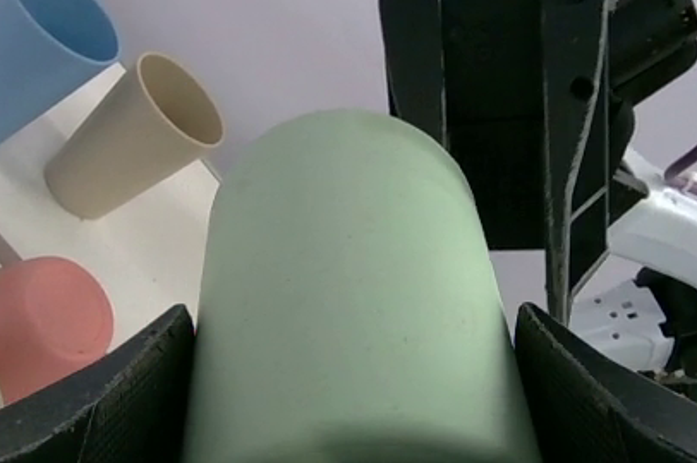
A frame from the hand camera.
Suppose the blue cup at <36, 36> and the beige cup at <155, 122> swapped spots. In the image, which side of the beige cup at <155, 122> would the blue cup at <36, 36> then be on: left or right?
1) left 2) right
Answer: 2
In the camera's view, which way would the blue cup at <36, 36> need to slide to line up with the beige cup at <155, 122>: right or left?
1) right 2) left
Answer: 1
